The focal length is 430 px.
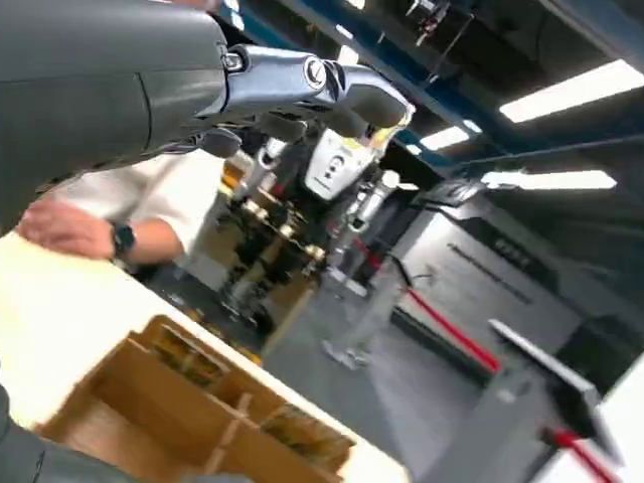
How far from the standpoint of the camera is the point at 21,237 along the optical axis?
496 mm

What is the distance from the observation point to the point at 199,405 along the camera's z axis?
0.876ft

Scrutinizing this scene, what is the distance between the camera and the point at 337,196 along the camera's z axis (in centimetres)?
186.3

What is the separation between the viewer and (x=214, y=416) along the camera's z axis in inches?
10.56

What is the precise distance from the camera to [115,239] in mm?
602

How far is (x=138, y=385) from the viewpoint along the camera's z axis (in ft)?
0.87

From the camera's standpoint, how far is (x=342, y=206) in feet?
6.26

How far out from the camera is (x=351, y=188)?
6.086 ft

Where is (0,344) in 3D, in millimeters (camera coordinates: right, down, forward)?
(-265, 85, 333)

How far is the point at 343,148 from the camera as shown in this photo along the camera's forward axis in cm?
176.5
